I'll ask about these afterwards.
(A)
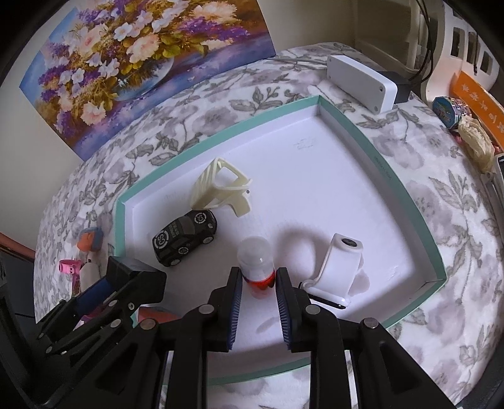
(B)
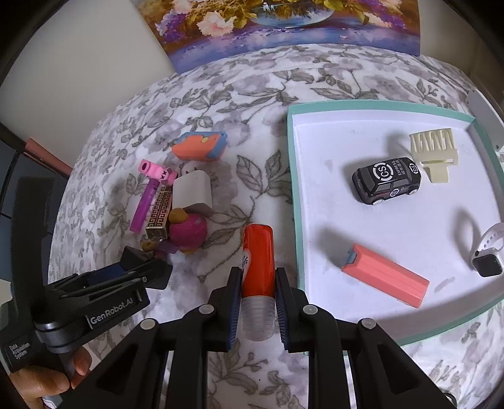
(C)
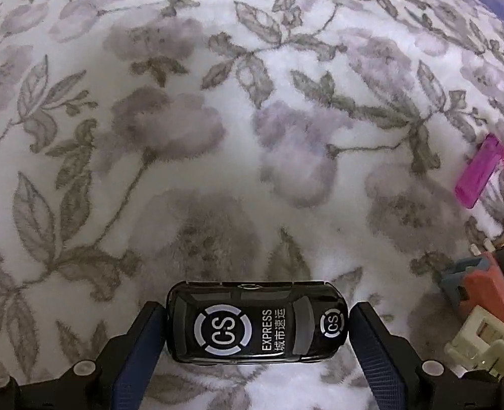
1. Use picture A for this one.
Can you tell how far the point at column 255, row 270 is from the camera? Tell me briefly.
Somewhere near 10.7 cm.
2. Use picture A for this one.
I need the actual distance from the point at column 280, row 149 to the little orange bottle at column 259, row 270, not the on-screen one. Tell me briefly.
It's about 14.3 cm.
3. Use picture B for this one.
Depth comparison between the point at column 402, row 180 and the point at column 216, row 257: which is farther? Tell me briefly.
I think the point at column 216, row 257.
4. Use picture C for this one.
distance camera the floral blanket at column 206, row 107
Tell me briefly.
The floral blanket at column 206, row 107 sits about 17.2 cm away.
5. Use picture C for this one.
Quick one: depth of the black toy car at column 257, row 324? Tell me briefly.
Roughly 10.0 cm from the viewpoint.
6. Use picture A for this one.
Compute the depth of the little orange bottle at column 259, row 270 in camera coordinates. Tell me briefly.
The depth is 10.7 cm.
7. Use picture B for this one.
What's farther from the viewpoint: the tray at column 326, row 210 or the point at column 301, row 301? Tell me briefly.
That's the tray at column 326, row 210.
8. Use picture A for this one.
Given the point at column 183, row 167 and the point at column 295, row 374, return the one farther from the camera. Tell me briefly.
It's the point at column 183, row 167.
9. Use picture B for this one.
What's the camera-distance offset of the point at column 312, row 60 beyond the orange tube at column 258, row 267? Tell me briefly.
13.2 cm.
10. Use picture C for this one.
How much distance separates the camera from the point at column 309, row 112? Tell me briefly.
17.9 cm, roughly.
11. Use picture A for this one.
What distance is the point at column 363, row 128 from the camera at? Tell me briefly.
Roughly 18.7 cm from the viewpoint.
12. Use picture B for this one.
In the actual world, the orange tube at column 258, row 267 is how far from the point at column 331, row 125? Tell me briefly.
About 17.6 cm, straight-line.
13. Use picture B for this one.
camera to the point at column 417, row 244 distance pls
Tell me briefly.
12.8 cm or so.
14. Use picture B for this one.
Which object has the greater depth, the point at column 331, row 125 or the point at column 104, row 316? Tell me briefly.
Probably the point at column 331, row 125.
